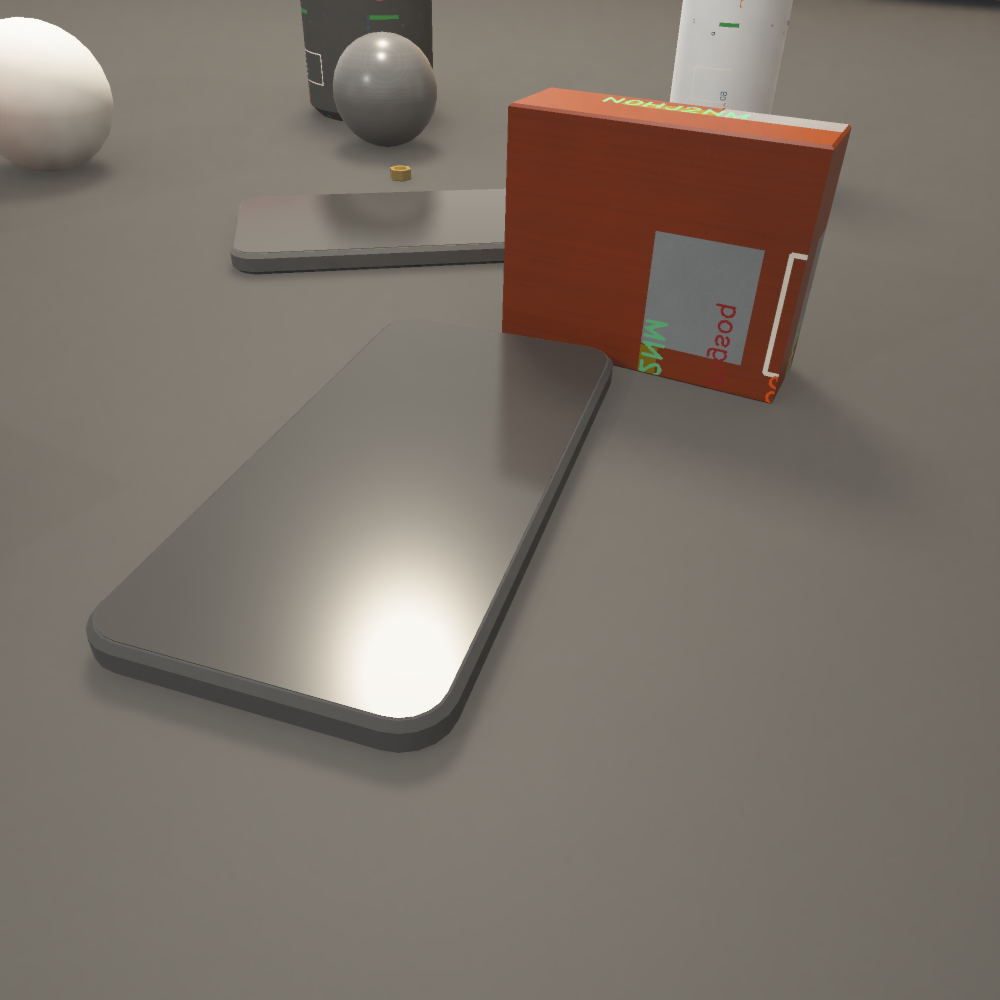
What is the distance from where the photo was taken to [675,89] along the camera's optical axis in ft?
1.447

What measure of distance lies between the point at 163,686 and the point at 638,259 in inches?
6.73

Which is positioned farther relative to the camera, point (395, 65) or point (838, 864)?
point (395, 65)

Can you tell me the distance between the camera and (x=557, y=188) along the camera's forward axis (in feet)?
0.805

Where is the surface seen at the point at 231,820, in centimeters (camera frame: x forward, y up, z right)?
(13.6, -5.1, -4.3)

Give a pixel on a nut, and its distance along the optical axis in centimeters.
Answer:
[400, 173], 42.4 centimeters

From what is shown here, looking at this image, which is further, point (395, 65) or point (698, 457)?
point (395, 65)

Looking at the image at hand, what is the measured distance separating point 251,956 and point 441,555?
0.082 metres

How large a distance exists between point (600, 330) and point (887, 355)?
3.85 inches

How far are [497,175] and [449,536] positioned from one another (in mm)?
311

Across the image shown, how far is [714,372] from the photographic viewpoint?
9.95 inches

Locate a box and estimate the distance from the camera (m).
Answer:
(666,233), 0.238 m

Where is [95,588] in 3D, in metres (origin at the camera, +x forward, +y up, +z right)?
(0.179, -0.019, -0.085)

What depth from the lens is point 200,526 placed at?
0.184 meters

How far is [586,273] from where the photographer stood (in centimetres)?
25.5

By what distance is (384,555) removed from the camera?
0.177 metres

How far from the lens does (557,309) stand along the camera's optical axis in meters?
0.266

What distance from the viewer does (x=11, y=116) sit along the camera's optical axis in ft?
1.259

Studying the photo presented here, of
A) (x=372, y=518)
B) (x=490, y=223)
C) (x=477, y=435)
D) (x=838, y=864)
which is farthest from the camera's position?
(x=490, y=223)
